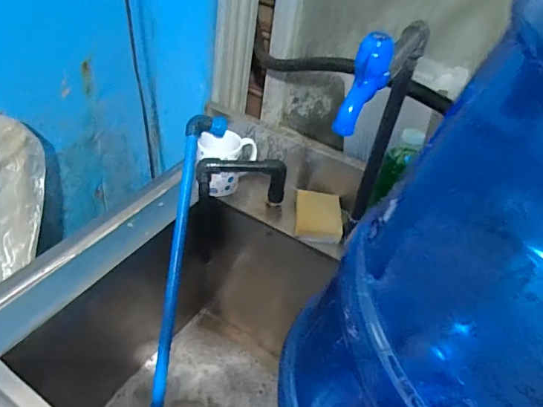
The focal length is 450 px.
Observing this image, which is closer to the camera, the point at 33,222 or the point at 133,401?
the point at 33,222

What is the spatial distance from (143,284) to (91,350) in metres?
0.166

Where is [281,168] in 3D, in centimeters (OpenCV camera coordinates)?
(1.6, -5.9, 77.1)

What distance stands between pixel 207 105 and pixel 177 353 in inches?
20.12

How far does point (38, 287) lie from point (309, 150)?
48.4 cm

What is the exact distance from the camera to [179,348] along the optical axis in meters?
0.942

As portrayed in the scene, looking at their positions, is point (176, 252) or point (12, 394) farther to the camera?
point (176, 252)

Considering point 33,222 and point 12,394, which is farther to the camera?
point 33,222

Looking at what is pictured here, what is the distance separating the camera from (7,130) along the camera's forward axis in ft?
2.197

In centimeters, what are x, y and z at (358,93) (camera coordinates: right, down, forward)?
(7.6, -9.7, 40.6)

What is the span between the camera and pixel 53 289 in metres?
0.630

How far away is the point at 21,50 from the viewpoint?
67.9cm

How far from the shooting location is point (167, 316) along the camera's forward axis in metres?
0.746

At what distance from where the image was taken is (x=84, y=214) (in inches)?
37.06

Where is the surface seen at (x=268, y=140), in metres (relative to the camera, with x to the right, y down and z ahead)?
(-0.006, -0.116, 0.836)

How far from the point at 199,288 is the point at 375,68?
0.738 metres

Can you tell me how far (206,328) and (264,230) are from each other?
1.059 feet

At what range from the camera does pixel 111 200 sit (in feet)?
3.261

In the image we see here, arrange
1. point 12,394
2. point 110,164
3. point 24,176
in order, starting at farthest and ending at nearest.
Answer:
point 110,164
point 24,176
point 12,394

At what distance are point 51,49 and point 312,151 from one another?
1.521 feet

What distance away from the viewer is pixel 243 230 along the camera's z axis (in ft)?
2.723

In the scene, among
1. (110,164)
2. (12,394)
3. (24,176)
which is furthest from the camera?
(110,164)

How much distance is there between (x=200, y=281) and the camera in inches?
40.24
